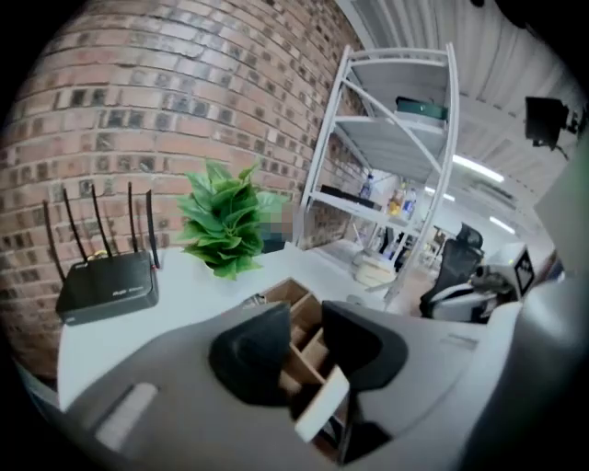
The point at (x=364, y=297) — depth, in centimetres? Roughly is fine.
I'd estimate 43 centimetres.
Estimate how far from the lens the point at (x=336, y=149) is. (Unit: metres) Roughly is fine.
It's 0.80 metres away.
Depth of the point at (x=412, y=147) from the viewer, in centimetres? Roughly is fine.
Maybe 53 centimetres.
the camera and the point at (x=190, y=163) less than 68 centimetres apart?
yep
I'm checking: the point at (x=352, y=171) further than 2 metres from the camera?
nope
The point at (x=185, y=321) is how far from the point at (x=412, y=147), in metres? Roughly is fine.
roughly 1.08 metres
